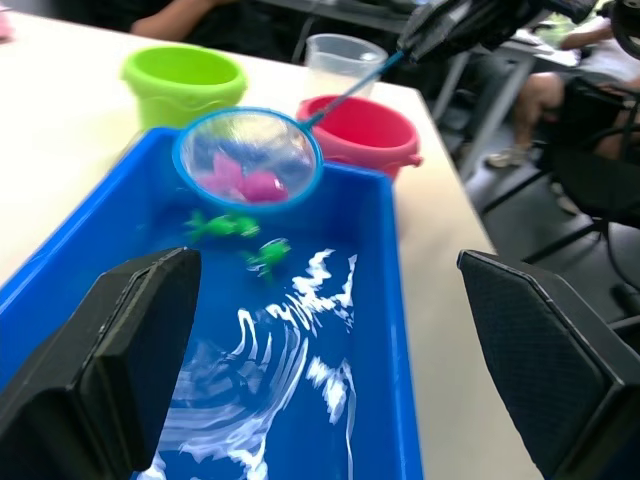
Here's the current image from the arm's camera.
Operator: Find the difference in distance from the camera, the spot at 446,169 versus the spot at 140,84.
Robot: ~6.7 inches
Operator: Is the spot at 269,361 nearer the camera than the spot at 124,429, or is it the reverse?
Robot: the spot at 124,429
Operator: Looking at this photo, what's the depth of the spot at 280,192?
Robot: ~8.3 inches
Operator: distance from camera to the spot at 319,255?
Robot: ~11.9 inches
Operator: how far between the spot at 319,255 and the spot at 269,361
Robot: ~3.8 inches
